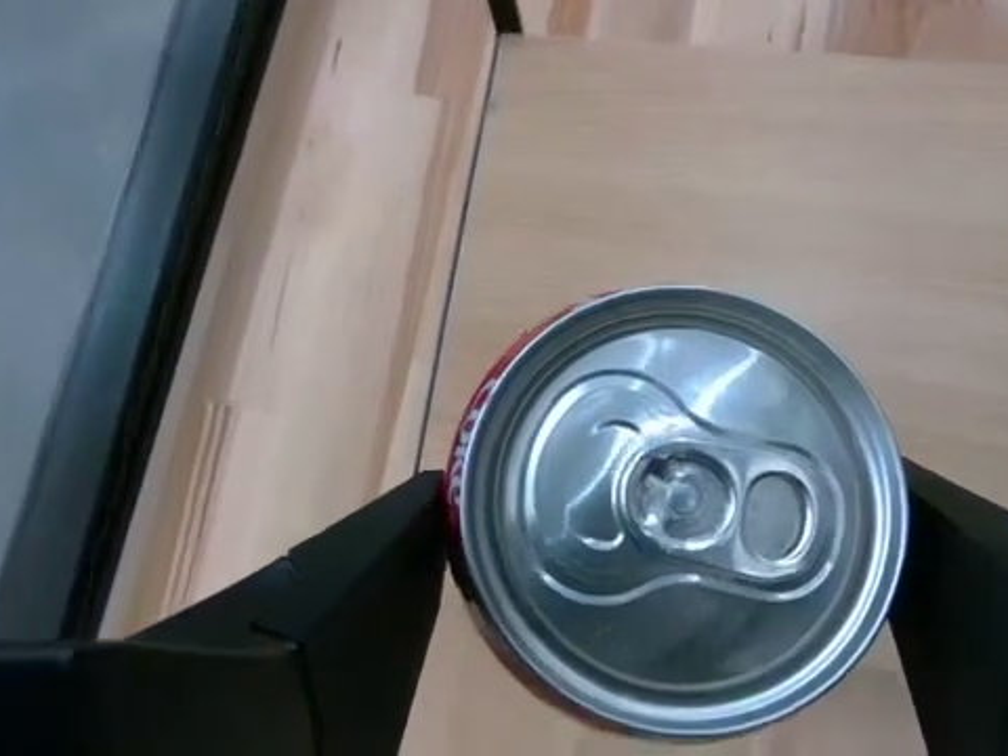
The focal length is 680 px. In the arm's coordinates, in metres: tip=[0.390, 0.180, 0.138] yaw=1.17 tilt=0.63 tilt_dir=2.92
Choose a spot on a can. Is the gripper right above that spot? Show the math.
Can: at (675, 494)
Where the gripper would land: (627, 502)
Error right in the image ≈ 0.007 m
Error up in the image ≈ -0.001 m
Image right, in the arm's axes = (cos(yaw), sin(yaw)) = (cos(1.17), sin(1.17)) = (0.390, 0.921)
Image up, in the arm's axes = (-sin(yaw), cos(yaw)) = (-0.921, 0.390)
Move = error right · image right + error up · image up = 0.007 · (0.390, 0.921) + (-0.001) · (-0.921, 0.390) = (0.004, 0.006) m
Goal = tip + move = (0.390, 0.180) + (0.004, 0.006) = (0.394, 0.186) m
Length of the move = √(0.004² + 0.006²) = 0.007 m
Lined up (within 0.02 m)? 0.007 < 0.02, so yes
